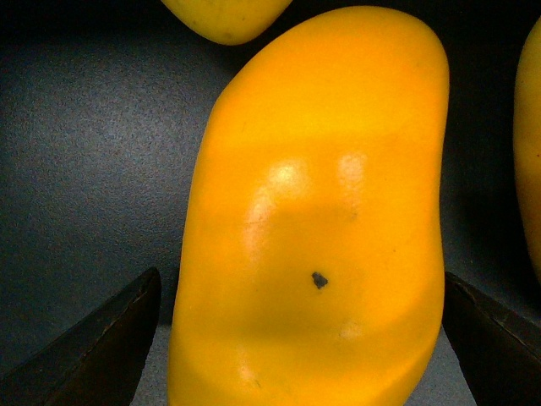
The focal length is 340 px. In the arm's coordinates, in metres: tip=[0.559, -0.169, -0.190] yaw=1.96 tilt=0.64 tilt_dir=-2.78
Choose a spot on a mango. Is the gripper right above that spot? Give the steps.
Mango: at (314, 194)
Where the gripper would land: (296, 282)
Gap right in the picture ≈ 0.000 m
Gap up in the picture ≈ 0.021 m
Picture right, in the arm's axes = (cos(yaw), sin(yaw)) = (cos(1.96), sin(1.96)) = (-0.379, 0.925)
Picture up, in the arm's axes = (-sin(yaw), cos(yaw)) = (-0.925, -0.379)
Move = gap right × picture right + gap up × picture up = 0.000 × (-0.379, 0.925) + 0.021 × (-0.925, -0.379) = (-0.019, -0.008) m
Target = tip + move = (0.559, -0.169) + (-0.019, -0.008) = (0.540, -0.177) m
Length of the move = √((-0.019)² + (-0.008)²) = 0.021 m
Lined up (within 0.02 m)? 0.021 ≥ 0.02, so no
